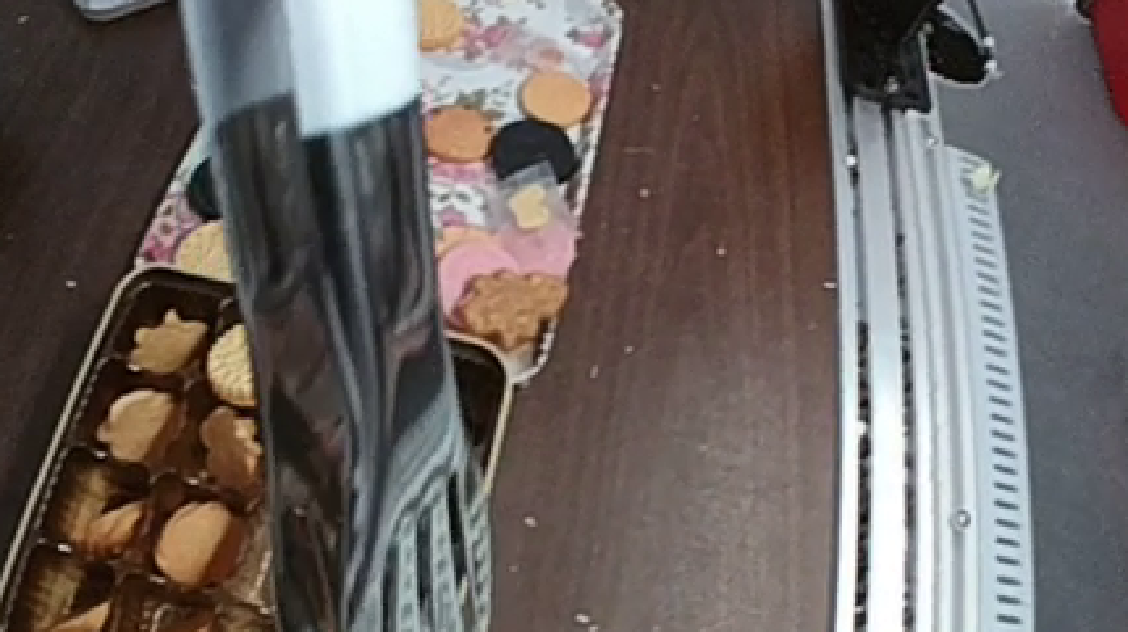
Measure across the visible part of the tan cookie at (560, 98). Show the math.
True size ≈ 4.2 cm
Opposite edges: (522, 86), (590, 108)
Size in the image = √((590 − 522)² + (108 − 86)²) = 71 px
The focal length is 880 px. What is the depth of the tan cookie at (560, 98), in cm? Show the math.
Distance = focal length × true size / size in the image = 880 × 4.2 / 71 = 52.1 cm
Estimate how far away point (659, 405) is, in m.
0.441
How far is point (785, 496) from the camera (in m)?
0.435
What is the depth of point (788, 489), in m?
0.437
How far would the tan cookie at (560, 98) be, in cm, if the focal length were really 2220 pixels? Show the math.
Distance = focal length × true size / size in the image = 2220 × 4.2 / 71 = 131.3 cm
